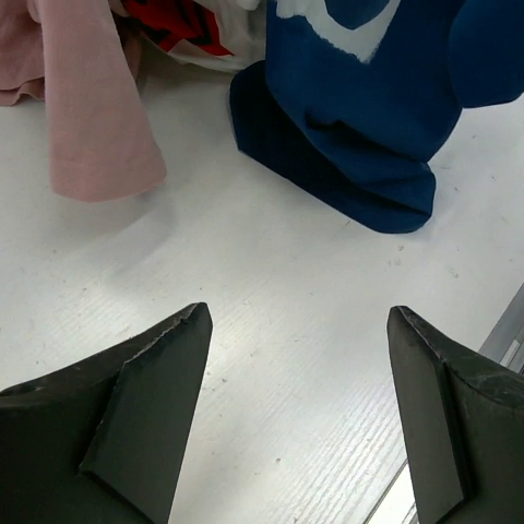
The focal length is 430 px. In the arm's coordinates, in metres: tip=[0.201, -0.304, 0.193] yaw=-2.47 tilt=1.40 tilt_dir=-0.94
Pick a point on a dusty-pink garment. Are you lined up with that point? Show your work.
Dusty-pink garment: at (55, 51)
Going straight down, the gripper lands at: (246, 409)
Error right in the picture ≈ -0.120 m
Error up in the picture ≈ 0.132 m
Picture right, in the arm's axes = (cos(yaw), sin(yaw)) = (cos(-2.47), sin(-2.47)) = (-0.783, -0.622)
Picture up, in the arm's axes = (-sin(yaw), cos(yaw)) = (0.622, -0.783)
Move = error right × picture right + error up × picture up = -0.120 × (-0.783, -0.622) + 0.132 × (0.622, -0.783) = (0.176, -0.029) m
Goal = tip + move = (0.201, -0.304) + (0.176, -0.029) = (0.377, -0.333) m
Length of the move = √(0.176² + (-0.029)²) = 0.178 m
Lined up (within 0.02 m)? 0.178 ≥ 0.02, so no
